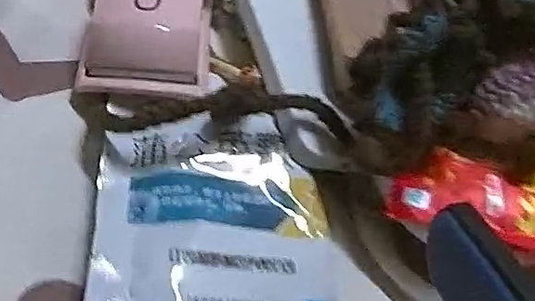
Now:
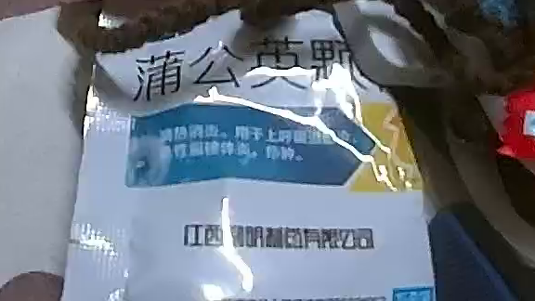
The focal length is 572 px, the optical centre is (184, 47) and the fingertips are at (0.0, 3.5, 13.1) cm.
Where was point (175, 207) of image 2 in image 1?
[163, 237]
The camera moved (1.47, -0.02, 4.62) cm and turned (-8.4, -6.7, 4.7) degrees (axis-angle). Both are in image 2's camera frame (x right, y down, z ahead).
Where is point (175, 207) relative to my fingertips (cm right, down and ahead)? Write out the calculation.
In image 1: (163, 237)
Lens distortion: small
Corrected for the turn = (163, 237) rotated by (8.4, 6.7, -4.7) degrees = (241, 146)
Parallax in x = 241 - 175 = 66 px
Pixels from centre = 241 - 184 = 57 px
Depth = (focal length × move right - pixels from centre × move ahead) / parallax = (572 × 1.47 - 57 × 4.62) / 66 = (840.84 - 263.34) / 66 = 577.5 / 66 = 8.8 cm
Right of the camera = (x - centre x) × depth / focal length = (175 - 184) × 8.8 / 572 = -0.1 cm
Down from the camera = (y - centre y) × depth / focal length = (207 - 47) × 8.8 / 572 = 2.5 cm
From the fingertips = (right, down, depth) - fingertips = (-0.1, 2.5, 8.8) - (0.0, 3.5, 13.1) = (-0.1, -1.0, -4.3) cm
Is that point where the fingertips would close? no
